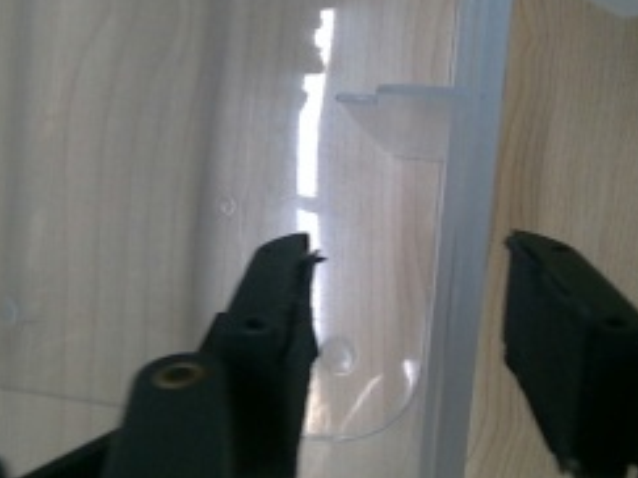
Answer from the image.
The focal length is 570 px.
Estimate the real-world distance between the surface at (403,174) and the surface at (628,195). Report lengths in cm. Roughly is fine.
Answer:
roughly 7 cm
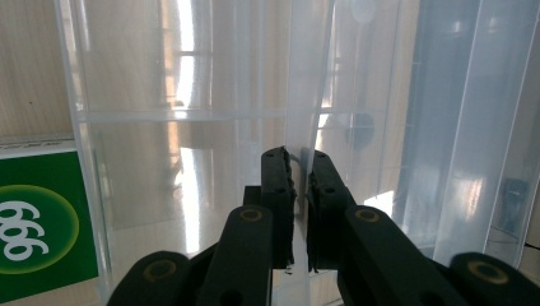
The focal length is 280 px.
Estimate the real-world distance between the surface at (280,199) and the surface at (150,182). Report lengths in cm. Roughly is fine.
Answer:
roughly 20 cm
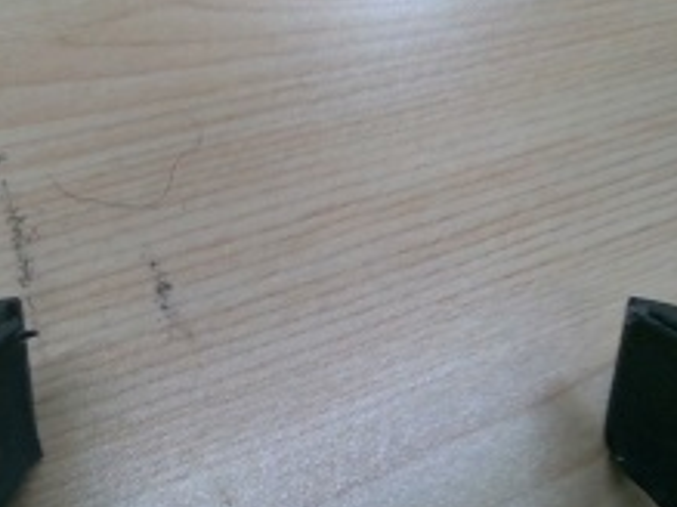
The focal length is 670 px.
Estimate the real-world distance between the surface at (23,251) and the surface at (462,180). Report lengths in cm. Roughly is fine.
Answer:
roughly 8 cm
